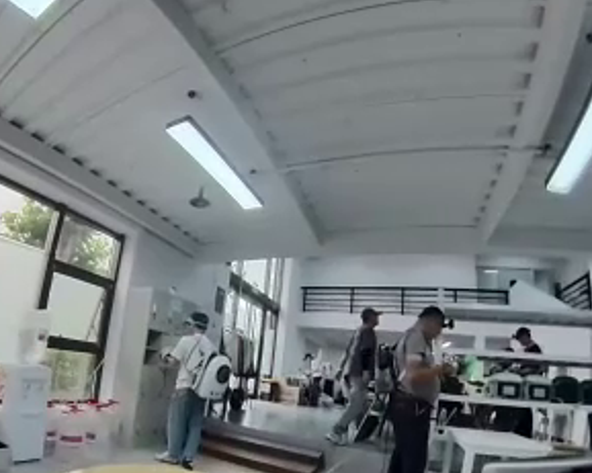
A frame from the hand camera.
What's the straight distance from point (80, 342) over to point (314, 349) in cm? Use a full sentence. A string stretched from point (80, 342) to point (314, 349) would measure 371 centimeters.
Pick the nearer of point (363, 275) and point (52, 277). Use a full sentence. Between point (363, 275) and point (52, 277), the one closer to the camera is point (52, 277).
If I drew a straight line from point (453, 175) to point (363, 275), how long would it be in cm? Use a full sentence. A string stretched from point (453, 175) to point (363, 275) would measure 259 centimeters.
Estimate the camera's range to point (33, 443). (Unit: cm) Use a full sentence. In camera coordinates, point (33, 443) has a depth of 148 centimeters.
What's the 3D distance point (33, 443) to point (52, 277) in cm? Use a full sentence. The distance from point (33, 443) to point (52, 277) is 174 centimeters.
